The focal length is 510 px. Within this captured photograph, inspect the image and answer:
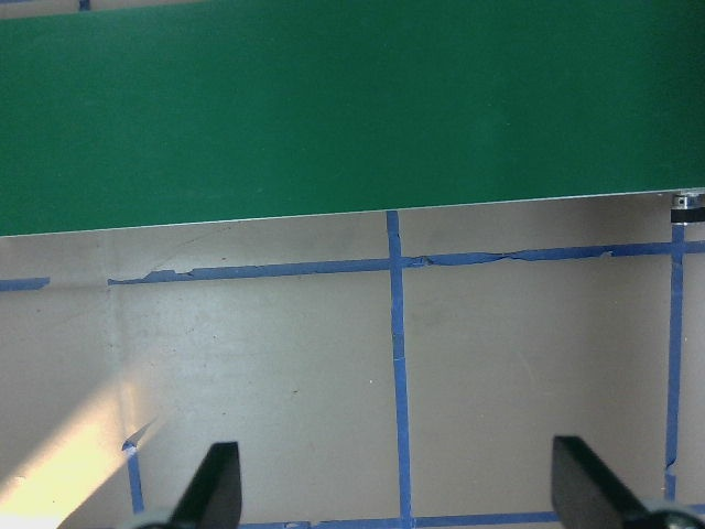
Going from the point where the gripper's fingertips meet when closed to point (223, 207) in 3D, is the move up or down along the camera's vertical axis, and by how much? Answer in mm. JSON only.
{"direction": "up", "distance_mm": 98}

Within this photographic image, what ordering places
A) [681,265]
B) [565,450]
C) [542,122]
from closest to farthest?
[565,450]
[542,122]
[681,265]

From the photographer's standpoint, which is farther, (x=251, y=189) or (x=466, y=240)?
(x=466, y=240)

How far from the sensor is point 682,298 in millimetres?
434

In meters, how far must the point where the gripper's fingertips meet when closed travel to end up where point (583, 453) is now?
0.056

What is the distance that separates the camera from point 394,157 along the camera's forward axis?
0.355 m

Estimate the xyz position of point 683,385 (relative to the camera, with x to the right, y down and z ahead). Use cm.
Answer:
(28.6, 10.5, 44.4)

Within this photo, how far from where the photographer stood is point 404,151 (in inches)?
13.94

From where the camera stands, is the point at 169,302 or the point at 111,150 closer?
the point at 111,150

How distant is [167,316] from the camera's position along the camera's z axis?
44.8 centimetres

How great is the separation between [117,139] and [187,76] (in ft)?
0.218

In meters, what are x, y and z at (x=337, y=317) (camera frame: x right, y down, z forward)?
(-0.015, 0.046, 0.445)

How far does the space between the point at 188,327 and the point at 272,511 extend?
18.6cm

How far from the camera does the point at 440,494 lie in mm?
463

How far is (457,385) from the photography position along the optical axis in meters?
0.450

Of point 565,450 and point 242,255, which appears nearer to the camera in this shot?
point 565,450

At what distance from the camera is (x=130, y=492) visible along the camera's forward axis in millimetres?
471

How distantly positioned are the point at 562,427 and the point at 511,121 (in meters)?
0.273

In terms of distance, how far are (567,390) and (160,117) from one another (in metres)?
0.396

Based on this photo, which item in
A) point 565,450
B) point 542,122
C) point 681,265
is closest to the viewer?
point 565,450

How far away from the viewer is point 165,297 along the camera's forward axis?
446mm

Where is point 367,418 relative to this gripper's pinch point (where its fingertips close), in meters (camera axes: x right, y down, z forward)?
(-0.001, 0.079, 0.296)

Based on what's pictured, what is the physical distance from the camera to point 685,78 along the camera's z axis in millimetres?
345

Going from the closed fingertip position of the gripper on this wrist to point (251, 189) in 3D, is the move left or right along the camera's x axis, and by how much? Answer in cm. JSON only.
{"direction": "left", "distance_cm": 8.4}

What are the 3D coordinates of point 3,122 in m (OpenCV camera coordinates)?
(-0.247, -0.100, 0.358)

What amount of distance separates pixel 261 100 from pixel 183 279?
6.93 inches

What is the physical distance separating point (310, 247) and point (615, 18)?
0.910ft
